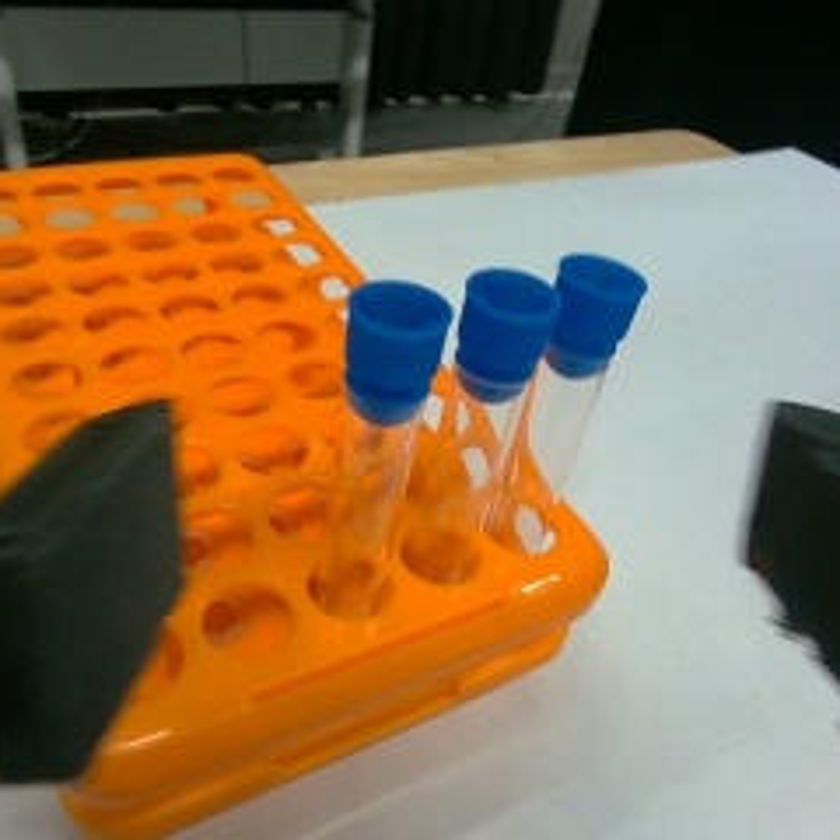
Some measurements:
> Before I do anything, I need to know how wide the blue cap located at <397, 309> is. Give it in m. Format: JSON
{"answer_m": 0.014}
> Determine whether the orange rack or the blue stopper located at <600, 288> is closer to the camera. Format: JSON
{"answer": "blue stopper"}
> Let me know the length of the blue cap located at <397, 309>. Give it in m. Format: JSON
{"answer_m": 0.023}
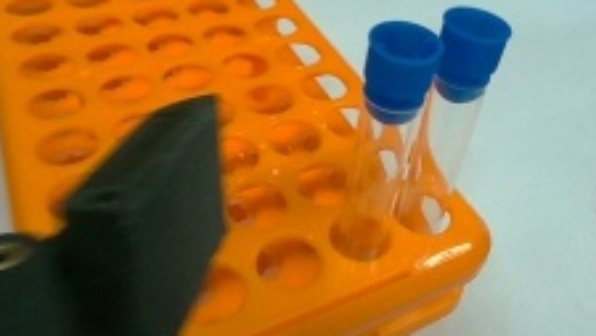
> Determine whether the blue cap located at <403, 54> or the orange rack is closer to the camera. Format: JSON
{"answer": "blue cap"}
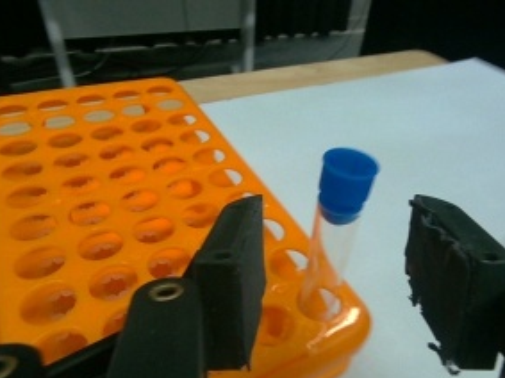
> Determine whether the blue cap or the orange rack is closer to the camera. Format: JSON
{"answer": "blue cap"}
